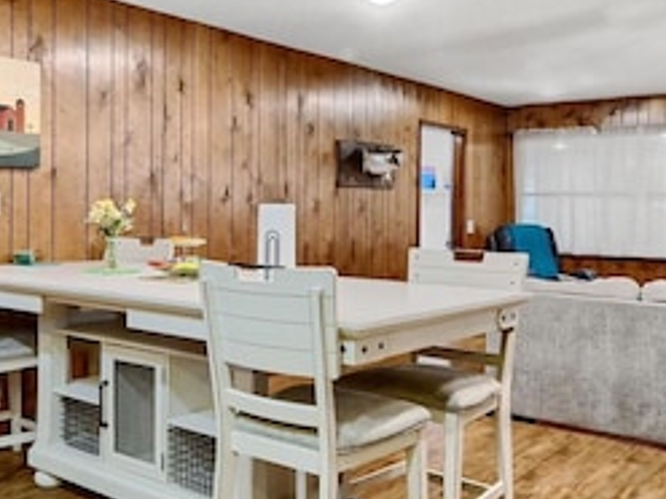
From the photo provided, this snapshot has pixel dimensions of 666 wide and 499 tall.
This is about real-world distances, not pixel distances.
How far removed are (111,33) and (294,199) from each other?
1986 mm

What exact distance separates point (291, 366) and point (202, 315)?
424mm

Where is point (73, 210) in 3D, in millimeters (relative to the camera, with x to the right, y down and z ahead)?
(-1428, -214, 4181)

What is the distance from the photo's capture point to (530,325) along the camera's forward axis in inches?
177

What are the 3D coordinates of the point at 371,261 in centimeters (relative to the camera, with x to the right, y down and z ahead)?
(29, 10, 692)

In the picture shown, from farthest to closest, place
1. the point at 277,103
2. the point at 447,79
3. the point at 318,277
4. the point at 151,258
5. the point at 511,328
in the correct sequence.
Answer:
the point at 447,79
the point at 277,103
the point at 151,258
the point at 511,328
the point at 318,277

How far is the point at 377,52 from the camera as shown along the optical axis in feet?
19.9

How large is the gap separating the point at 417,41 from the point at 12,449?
382 cm

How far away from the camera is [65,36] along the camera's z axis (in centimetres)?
410

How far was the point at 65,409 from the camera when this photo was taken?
323 centimetres

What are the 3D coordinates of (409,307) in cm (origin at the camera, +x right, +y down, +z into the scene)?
(21, 17, 243)

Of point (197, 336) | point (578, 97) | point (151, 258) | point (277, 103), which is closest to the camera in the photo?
point (197, 336)

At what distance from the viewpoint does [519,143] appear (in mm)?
9433

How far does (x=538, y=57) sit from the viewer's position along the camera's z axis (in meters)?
6.43

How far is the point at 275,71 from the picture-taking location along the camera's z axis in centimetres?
568

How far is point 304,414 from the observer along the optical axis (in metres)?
2.07

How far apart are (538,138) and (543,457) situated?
233 inches

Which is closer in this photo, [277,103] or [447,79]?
[277,103]

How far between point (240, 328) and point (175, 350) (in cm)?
74

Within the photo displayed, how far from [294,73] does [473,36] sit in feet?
4.22

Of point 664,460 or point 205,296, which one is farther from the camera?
point 664,460

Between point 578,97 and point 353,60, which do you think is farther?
point 578,97

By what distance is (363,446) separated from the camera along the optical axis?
7.17 feet
